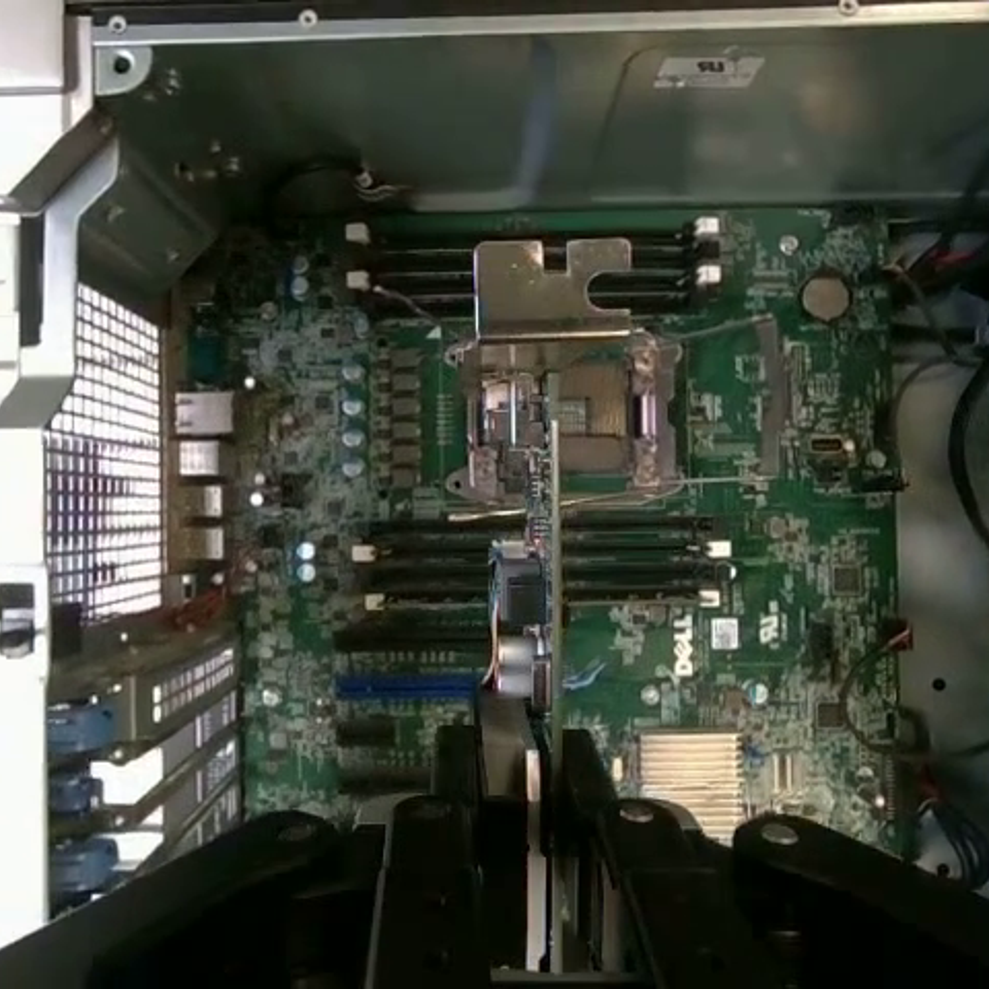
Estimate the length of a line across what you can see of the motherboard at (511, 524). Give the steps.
Real size ≈ 28.8 cm
Edges: (222, 523), (892, 527)
Size in pixels = √((892 − 222)² + (527 − 523)²) = 670 px
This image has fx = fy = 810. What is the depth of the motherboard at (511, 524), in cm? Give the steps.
Distance = focal length × real size / size in pixels = 810 × 28.8 / 670 = 34.8 cm
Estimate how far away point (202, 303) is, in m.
0.333
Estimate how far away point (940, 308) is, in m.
0.356
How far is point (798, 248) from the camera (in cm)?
34.7
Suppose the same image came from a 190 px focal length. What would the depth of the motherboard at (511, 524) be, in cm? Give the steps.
Distance = focal length × real size / size in pixels = 190 × 28.8 / 670 = 8.2 cm
